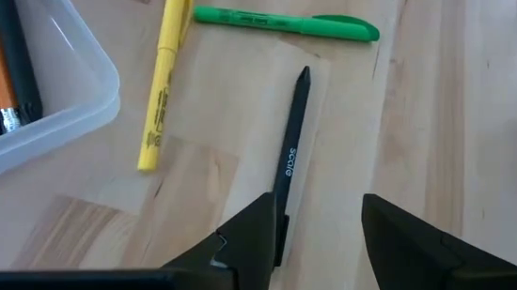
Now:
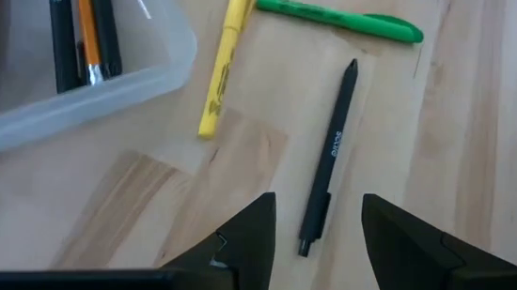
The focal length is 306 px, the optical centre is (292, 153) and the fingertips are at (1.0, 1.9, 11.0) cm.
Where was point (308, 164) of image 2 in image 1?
[263, 187]
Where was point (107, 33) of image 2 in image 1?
[20, 71]
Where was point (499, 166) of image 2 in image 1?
[468, 162]
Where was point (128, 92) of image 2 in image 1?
[51, 134]
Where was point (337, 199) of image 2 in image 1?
[297, 221]
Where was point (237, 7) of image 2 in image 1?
[171, 26]
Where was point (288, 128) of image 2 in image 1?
[238, 149]
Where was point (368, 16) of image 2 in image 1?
[318, 18]
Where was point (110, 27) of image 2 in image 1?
[24, 62]
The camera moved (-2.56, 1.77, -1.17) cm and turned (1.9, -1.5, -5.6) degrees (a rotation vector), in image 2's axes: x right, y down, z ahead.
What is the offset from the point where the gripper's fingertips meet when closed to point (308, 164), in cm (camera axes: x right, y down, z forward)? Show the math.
Same point in image 1: (263, 187)
Lens distortion: small
Without the rotation = (263, 187) rotated by (-1.9, 1.5, 5.6) degrees = (267, 195)
Disparity in x = 267 - 308 = -41 px
Pixels from centre = 267 - 292 = -25 px
Depth = (focal length * move right - pixels from centre * move ahead) / disparity = (306 * (-2.56) - (-25) * (-1.17)) / (-41) = (-783.36 - 29.25) / (-41) = -812.61 / (-41) = 19.8 cm
Right of the camera = (x - centre x) * depth / focal length = (308 - 292) * 19.8 / 306 = 1.0 cm
Down from the camera = (y - centre y) * depth / focal length = (164 - 153) * 19.8 / 306 = 0.7 cm
From the fingertips = (right, down, depth) - fingertips = (1.0, 0.7, 19.8) - (1.0, 1.9, 11.0) = (0.0, -1.2, 8.8) cm
Between the fingers? no
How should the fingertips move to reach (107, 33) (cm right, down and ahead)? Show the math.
Same point in image 1: (20, 71)
Lens distortion: small
Without the rotation = (20, 71) rotated by (-1.9, 1.5, 5.6) degrees = (45, 59)
Disparity in x = 45 - 107 = -62 px
Pixels from centre = 45 - 292 = -247 px
Depth = (focal length * move right - pixels from centre * move ahead) / disparity = (306 * (-2.56) - (-247) * (-1.17)) / (-62) = (-783.36 - 288.99) / (-62) = -1072.35 / (-62) = 17.3 cm
Right of the camera ~ -10.6 cm
Down from the camera ~ -6.9 cm
From the fingertips = (right, down, depth) - fingertips = (-10.6, -6.9, 17.3) - (1.0, 1.9, 11.0) = (-11.6, -8.8, 6.3) cm
Between the fingers? no
